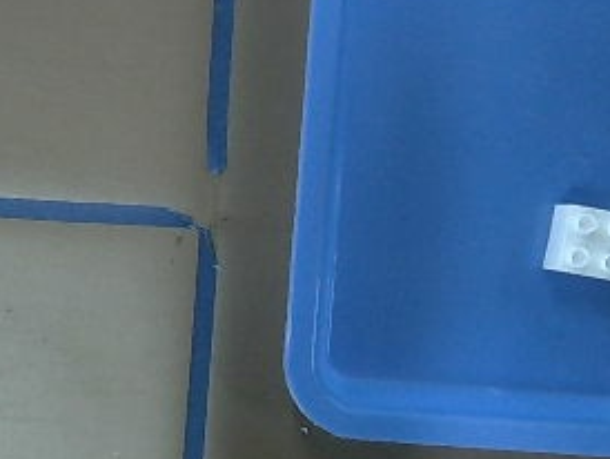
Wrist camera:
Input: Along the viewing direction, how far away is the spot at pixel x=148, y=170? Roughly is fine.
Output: The spot at pixel x=148, y=170 sits about 50cm away.
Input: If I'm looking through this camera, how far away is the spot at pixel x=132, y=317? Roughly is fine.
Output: The camera is 50cm from the spot at pixel x=132, y=317.
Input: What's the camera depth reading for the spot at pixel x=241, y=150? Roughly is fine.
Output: Roughly 51cm.
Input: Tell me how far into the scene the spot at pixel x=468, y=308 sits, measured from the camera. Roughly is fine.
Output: 52cm from the camera.
